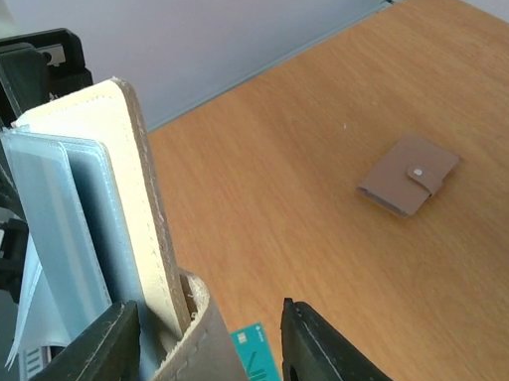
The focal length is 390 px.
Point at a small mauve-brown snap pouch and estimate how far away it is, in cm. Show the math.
Pixel: (411, 172)
Endpoints: (385, 155), (434, 194)
Size in the image = √((434 - 385)² + (194 - 155)²) = 63 px
Real size ≈ 7.8 cm
Distance from the camera = focal length × real size / size in the image = 390 × 7.8 / 63 = 48.3 cm
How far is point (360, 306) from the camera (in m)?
0.43
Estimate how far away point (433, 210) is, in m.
0.47
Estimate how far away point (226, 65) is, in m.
0.76
